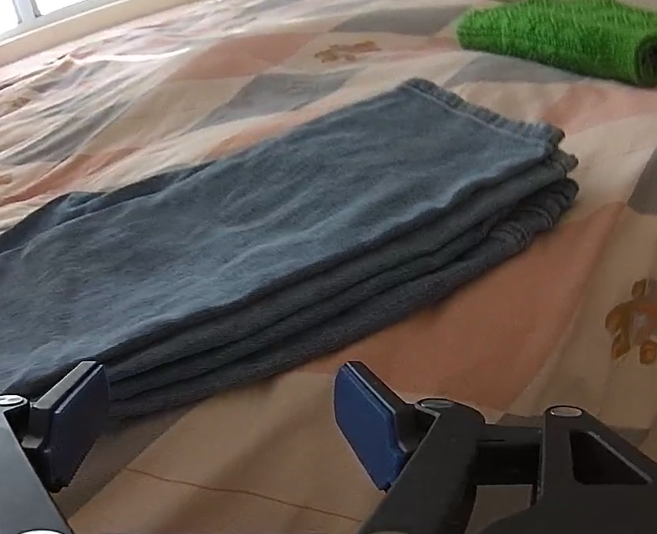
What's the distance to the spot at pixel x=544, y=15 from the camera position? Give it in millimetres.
569

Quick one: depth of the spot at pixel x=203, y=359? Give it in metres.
0.267

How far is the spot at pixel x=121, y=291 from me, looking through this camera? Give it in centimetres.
32.4

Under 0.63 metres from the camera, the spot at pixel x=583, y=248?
Yes

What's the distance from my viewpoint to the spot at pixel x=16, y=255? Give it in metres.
0.381

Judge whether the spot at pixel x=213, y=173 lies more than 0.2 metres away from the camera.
Yes

